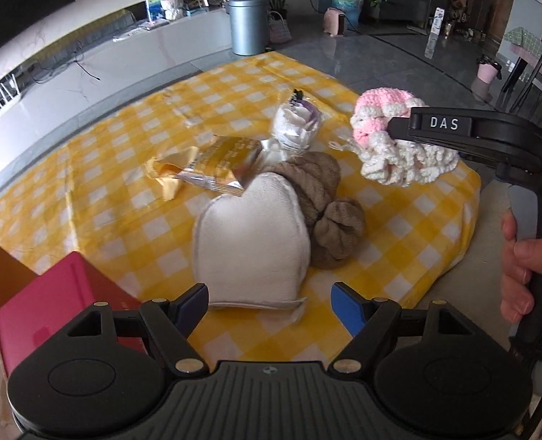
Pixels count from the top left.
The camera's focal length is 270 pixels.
Tell me the distance between the camera and the gold snack packet at (x=221, y=167).
A: 28.5cm B: 13.1cm
Answer: A
Report the depth difference of the wrapped white flower packet at (x=297, y=127) with respect to the red box at (x=59, y=300).
A: 12.4cm B: 21.5cm
Answer: A
depth from camera for the brown towel roll at (x=326, y=199)
A: 25.8cm B: 36.6cm
Answer: A
Need the farther of the white heart-shaped cushion at (x=254, y=243) and the spot at pixel (x=130, y=83) from the camera.
A: the white heart-shaped cushion at (x=254, y=243) B: the spot at pixel (x=130, y=83)
Answer: B
For this image, determine the depth of the cloth at (x=430, y=228).
A: 196.7cm B: 104.4cm C: 29.4cm D: 55.4cm
Answer: C
At what distance from the camera does the spot at pixel (x=474, y=286) appear?
A: 43.5cm B: 68.7cm C: 27.6cm D: 108.4cm
Answer: C
